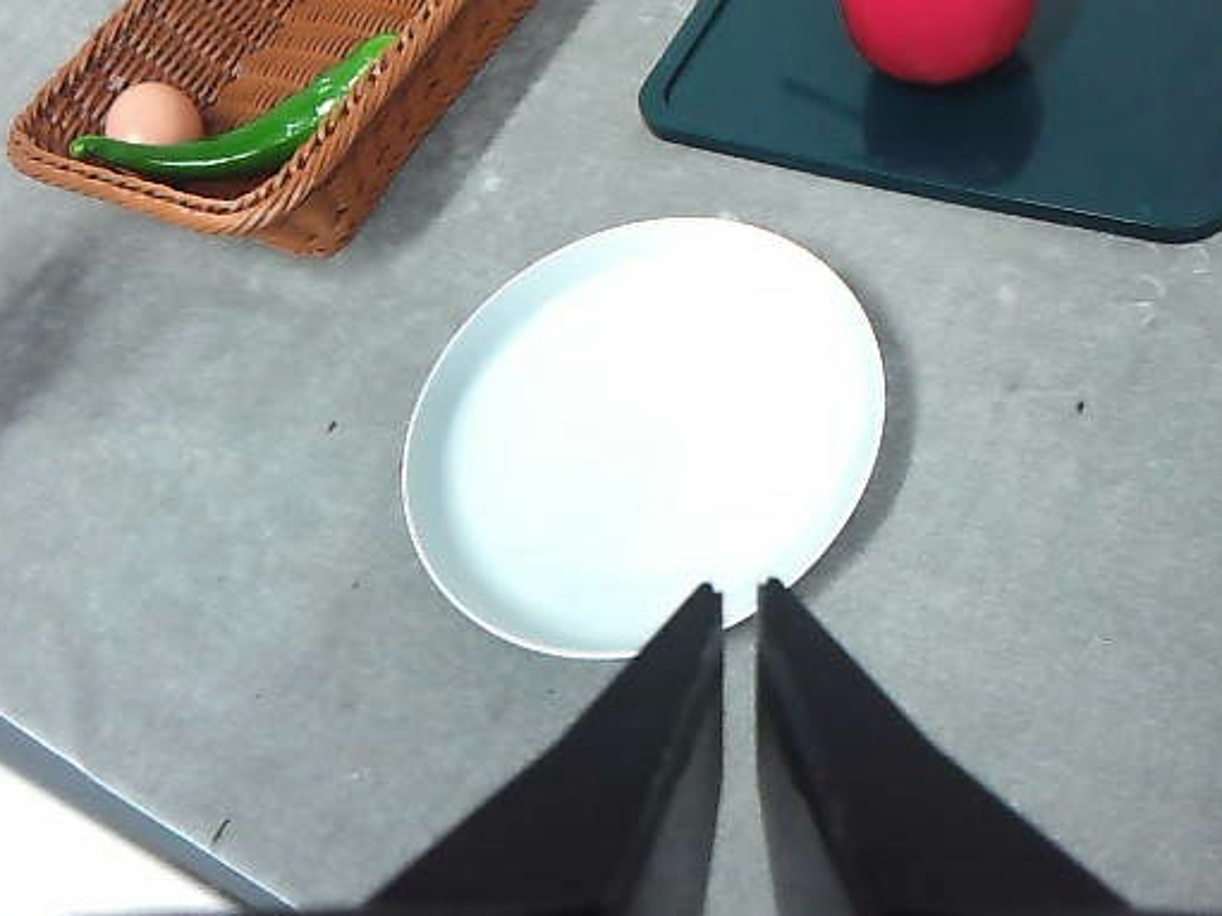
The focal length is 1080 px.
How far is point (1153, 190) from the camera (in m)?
0.416
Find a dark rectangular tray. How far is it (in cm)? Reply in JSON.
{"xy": [1127, 118], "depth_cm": 43.9}
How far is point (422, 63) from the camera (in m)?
0.504
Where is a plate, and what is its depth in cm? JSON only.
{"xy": [649, 424], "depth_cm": 41.1}
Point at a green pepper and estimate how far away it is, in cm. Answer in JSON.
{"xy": [266, 142], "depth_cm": 50.3}
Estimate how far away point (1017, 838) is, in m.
0.073
